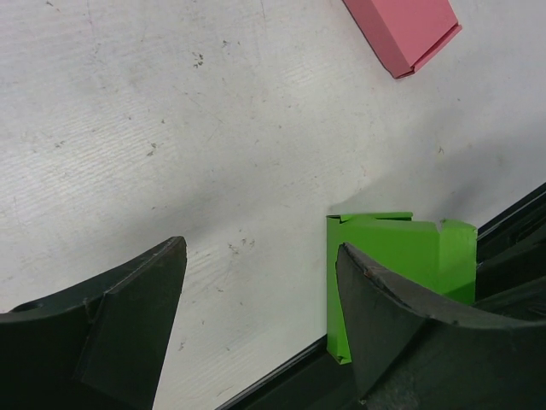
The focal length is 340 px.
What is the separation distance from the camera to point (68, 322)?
6.6cm

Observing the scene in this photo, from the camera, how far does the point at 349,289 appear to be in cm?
12.4

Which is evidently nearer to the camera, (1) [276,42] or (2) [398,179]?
(1) [276,42]

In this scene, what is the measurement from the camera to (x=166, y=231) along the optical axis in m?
0.256

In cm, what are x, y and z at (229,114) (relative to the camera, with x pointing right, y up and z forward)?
(-3.4, 7.5, 26.9)

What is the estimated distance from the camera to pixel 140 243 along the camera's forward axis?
0.818 ft

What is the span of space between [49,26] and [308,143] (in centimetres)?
20.6

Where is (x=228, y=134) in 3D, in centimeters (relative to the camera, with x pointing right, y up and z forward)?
(-3.5, 6.0, 27.0)

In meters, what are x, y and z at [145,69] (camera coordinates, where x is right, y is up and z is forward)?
(-0.092, 0.102, 0.244)

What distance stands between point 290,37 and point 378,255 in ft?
0.645

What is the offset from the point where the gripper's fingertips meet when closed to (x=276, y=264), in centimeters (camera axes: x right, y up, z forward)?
(1.0, -3.1, 14.3)

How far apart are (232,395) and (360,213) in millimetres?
193

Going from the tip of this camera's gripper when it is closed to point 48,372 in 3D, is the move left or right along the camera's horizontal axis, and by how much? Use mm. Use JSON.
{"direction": "left", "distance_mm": 36}

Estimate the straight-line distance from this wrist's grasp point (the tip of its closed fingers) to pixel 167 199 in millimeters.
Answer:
131

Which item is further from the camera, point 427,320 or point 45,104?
point 45,104

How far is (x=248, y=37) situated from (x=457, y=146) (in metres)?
0.253

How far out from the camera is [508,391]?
0.045 metres

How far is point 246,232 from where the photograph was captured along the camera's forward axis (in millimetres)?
280

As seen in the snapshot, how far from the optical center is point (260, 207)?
11.17 inches

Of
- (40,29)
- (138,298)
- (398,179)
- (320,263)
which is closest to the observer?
(138,298)

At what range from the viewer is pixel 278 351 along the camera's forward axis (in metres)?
0.298

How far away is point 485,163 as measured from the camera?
15.14 inches

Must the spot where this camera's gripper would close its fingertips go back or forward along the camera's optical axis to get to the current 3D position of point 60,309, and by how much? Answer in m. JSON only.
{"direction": "back", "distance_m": 0.079}

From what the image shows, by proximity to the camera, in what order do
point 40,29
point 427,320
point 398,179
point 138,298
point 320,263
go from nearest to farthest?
1. point 427,320
2. point 138,298
3. point 40,29
4. point 320,263
5. point 398,179

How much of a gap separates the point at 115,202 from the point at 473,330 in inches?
9.49

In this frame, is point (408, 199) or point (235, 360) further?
point (408, 199)

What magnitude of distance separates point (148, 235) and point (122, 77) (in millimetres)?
116
